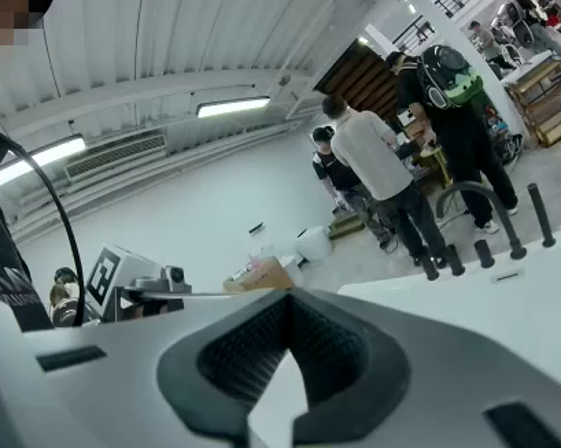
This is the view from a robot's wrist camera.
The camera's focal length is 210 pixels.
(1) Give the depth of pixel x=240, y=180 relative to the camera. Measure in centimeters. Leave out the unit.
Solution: 323
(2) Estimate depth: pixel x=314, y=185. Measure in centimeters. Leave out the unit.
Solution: 391
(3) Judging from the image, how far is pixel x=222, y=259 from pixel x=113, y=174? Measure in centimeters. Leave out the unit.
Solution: 173
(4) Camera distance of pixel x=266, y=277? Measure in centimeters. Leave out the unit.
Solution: 231
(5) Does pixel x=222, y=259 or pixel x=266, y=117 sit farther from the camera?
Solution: pixel x=266, y=117
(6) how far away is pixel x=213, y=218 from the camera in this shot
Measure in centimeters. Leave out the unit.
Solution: 291
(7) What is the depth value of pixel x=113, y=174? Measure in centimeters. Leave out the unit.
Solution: 191
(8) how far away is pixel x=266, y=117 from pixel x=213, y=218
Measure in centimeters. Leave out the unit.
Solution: 203
